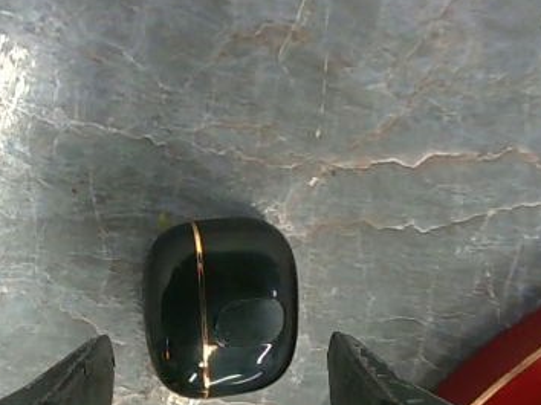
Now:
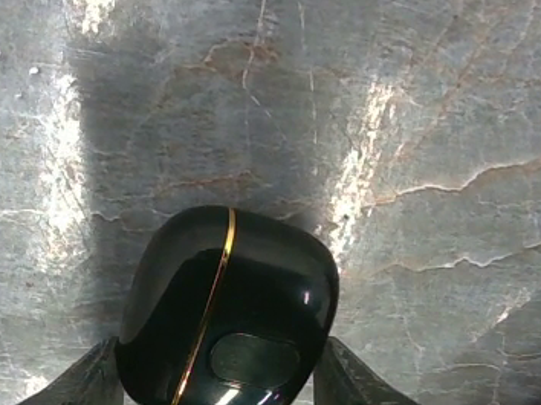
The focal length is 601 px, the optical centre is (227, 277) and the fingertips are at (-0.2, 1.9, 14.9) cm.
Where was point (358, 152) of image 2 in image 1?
[349, 124]
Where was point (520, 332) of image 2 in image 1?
[443, 293]
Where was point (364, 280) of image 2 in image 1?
[339, 230]
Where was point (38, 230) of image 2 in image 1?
[97, 142]
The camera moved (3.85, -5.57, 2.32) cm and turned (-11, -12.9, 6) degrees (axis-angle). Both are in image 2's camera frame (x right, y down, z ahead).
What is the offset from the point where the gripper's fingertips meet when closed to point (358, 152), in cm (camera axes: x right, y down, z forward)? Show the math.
Same point in image 1: (349, 124)
Lens distortion: small
With the camera's turn undone = (349, 124) rotated by (11, 12.9, -6) degrees = (489, -47)
Disparity in y = -47 − 152 = -199 px
Pixels from centre = -47 − 277 = -324 px
Depth = (focal length × move down − pixels from centre × move ahead) ÷ disparity = (601 × (-5.57) − (-324) × 2.32) ÷ (-199) = (-3347.57 − (-751.68)) ÷ (-199) = -2595.89 ÷ (-199) = 13.0 cm
Right of the camera = (x − centre x) × depth ÷ focal length = (358 − 227) × 13.0 ÷ 601 = 2.8 cm
Down from the camera = (y − centre y) × depth ÷ focal length = (152 − 277) × 13.0 ÷ 601 = -2.7 cm
From the fingertips = (right, down, depth) − fingertips = (2.8, -2.7, 13.0) − (-0.2, 1.9, 14.9) = (3.0, -4.6, -1.9) cm
Between the fingers? no
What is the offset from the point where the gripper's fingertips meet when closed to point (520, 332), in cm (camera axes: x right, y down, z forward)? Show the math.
Same point in image 1: (443, 293)
Lens distortion: small
With the camera's turn undone = (443, 293) rotated by (11, 12.9, -6) degrees = (612, 137)
Disparity in y = 137 − 332 = -195 px
Pixels from centre = 137 − 277 = -140 px
Depth = (focal length × move down − pixels from centre × move ahead) ÷ disparity = (601 × (-5.57) − (-140) × 2.32) ÷ (-195) = (-3347.57 − (-324.8)) ÷ (-195) = -3022.77 ÷ (-195) = 15.5 cm
Right of the camera = (x − centre x) × depth ÷ focal length = (520 − 227) × 15.5 ÷ 601 = 7.6 cm
Down from the camera = (y − centre y) × depth ÷ focal length = (332 − 277) × 15.5 ÷ 601 = 1.4 cm
From the fingertips = (right, down, depth) − fingertips = (7.6, 1.4, 15.5) − (-0.2, 1.9, 14.9) = (7.8, -0.5, 0.6) cm
Between the fingers? no
